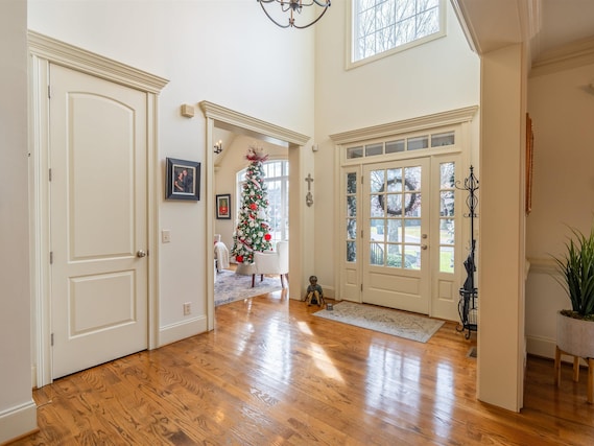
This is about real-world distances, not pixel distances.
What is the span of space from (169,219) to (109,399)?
1.56m

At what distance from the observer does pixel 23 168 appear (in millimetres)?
1774

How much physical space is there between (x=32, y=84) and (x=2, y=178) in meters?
0.98

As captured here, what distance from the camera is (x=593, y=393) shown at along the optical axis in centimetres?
212

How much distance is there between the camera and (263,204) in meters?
6.81

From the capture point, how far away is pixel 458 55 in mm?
3687

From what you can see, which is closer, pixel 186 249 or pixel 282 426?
pixel 282 426

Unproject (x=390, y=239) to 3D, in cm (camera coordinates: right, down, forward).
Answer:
(126, 23, 421)

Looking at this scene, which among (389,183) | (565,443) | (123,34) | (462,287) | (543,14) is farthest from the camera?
(389,183)

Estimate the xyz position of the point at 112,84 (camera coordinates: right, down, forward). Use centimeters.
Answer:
(-158, -119, 269)

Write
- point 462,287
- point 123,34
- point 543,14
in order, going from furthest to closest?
point 462,287, point 123,34, point 543,14

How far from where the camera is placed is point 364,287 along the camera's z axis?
4439 millimetres

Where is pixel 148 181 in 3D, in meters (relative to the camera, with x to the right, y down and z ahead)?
(-1.38, -0.39, 2.92)

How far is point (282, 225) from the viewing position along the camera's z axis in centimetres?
777

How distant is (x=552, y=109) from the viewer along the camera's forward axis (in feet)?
9.00

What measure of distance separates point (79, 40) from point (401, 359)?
374 centimetres

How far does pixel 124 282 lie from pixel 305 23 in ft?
15.1

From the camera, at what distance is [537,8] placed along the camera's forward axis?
6.12 feet

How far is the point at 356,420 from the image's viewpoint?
6.25 ft

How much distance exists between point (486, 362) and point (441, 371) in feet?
1.76

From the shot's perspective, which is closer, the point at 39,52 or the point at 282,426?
the point at 282,426

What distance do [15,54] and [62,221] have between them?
1.18 m

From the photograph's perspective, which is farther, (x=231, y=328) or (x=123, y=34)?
(x=231, y=328)
